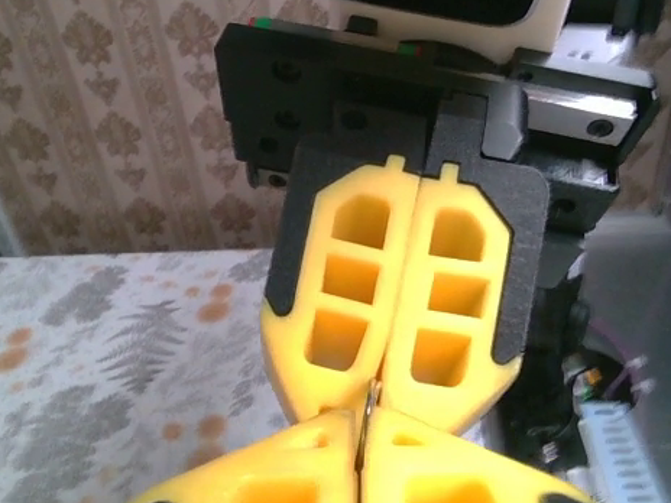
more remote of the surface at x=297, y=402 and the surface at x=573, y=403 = surface at x=573, y=403
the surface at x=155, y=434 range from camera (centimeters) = 56
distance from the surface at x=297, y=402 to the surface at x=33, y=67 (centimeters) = 81
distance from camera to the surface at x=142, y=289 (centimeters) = 75
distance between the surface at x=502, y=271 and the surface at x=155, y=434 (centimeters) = 52
